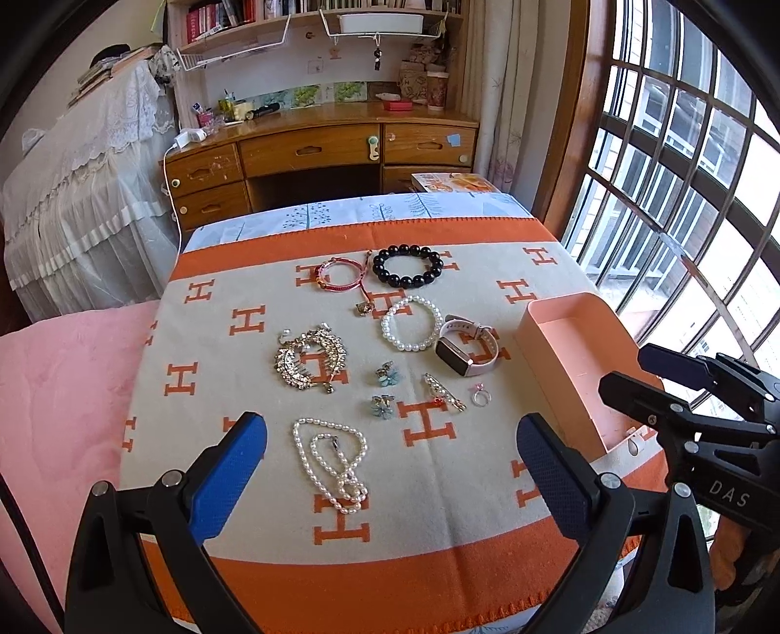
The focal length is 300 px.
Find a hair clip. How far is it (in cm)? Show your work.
Location: (443, 393)
Edge pixels: (423, 377), (461, 411)
Span in the image = √((461 - 423)² + (411 - 377)²) = 51 px
Real span ≈ 5.0 cm
Distance from the camera = focal length × real span / span in the image = 300 × 5.0 / 51 = 29.4 cm
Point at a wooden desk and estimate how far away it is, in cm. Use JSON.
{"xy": [322, 152], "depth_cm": 88.1}
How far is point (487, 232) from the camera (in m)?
0.463
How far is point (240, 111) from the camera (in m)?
0.947
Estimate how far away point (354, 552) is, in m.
0.190
